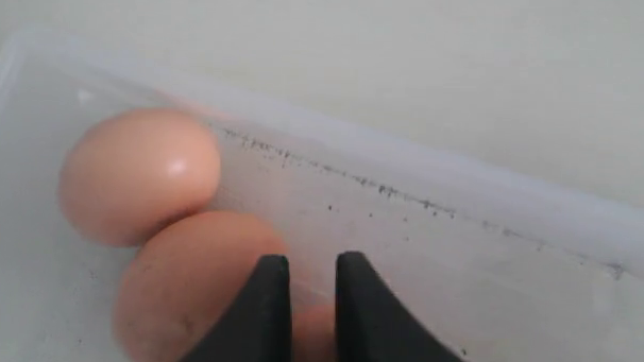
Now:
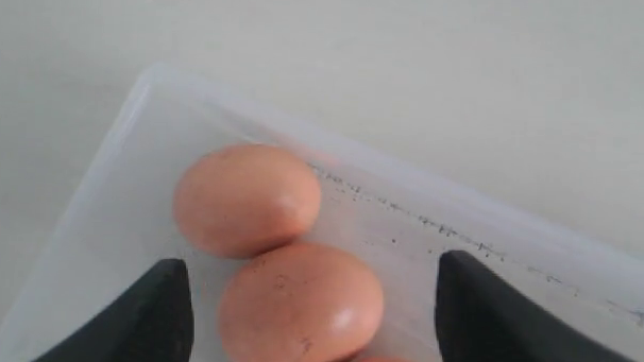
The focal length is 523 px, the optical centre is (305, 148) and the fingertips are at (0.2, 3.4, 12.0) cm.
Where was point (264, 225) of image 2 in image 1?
[153, 204]
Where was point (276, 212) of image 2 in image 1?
[168, 188]
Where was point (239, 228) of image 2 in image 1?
[127, 210]
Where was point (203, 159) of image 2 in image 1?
[89, 132]
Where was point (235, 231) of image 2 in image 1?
[123, 214]
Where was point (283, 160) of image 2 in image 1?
[177, 126]
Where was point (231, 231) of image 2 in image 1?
[118, 215]
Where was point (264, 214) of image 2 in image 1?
[153, 191]
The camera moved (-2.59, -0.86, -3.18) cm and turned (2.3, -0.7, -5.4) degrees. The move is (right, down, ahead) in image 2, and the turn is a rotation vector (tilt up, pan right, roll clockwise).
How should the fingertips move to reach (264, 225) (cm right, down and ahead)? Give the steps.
In image 1: (153, 204)
Lens distortion: small
Without the rotation = (153, 204) rotated by (-2.3, 0.7, 5.4) degrees = (154, 211)
Parallax in x = 154 − 264 = -110 px
Pixels from centre = 154 − 305 = -151 px
Depth = (focal length × move right − pixels from centre × move ahead) ÷ parallax = (523 × (-2.59) − (-151) × (-3.18)) ÷ (-110) = (-1354.57 − 480.18) ÷ (-110) = -1834.75 ÷ (-110) = 16.7 cm
Right of the camera = (x − centre x) × depth ÷ focal length = (264 − 305) × 16.7 ÷ 523 = -1.3 cm
Down from the camera = (y − centre y) × depth ÷ focal length = (225 − 148) × 16.7 ÷ 523 = 2.5 cm
Offset = (right, down, depth) − fingertips = (-1.3, 2.5, 16.7) − (0.2, 3.4, 12.0) = (-1.5, -0.9, 4.7) cm
Between the fingers? no
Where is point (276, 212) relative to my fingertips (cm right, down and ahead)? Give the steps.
In image 1: (168, 188)
Lens distortion: small
Without the rotation = (168, 188) rotated by (-2.3, 0.7, 5.4) degrees = (170, 196)
Parallax in x = 170 − 276 = -106 px
Pixels from centre = 170 − 305 = -135 px
Depth = (focal length × move right − pixels from centre × move ahead) ÷ parallax = (523 × (-2.59) − (-135) × (-3.18)) ÷ (-106) = (-1354.57 − 429.3) ÷ (-106) = -1783.87 ÷ (-106) = 16.8 cm
Right of the camera = (x − centre x) × depth ÷ focal length = (276 − 305) × 16.8 ÷ 523 = -0.9 cm
Down from the camera = (y − centre y) × depth ÷ focal length = (212 − 148) × 16.8 ÷ 523 = 2.1 cm
Offset = (right, down, depth) − fingertips = (-0.9, 2.1, 16.8) − (0.2, 3.4, 12.0) = (-1.1, -1.3, 4.8) cm
Between the fingers? no
